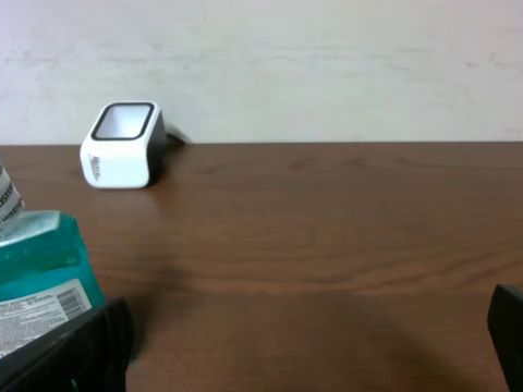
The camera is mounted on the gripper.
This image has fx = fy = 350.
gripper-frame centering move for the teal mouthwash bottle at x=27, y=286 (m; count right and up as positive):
[-0.147, -0.052]
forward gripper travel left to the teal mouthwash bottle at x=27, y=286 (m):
0.077
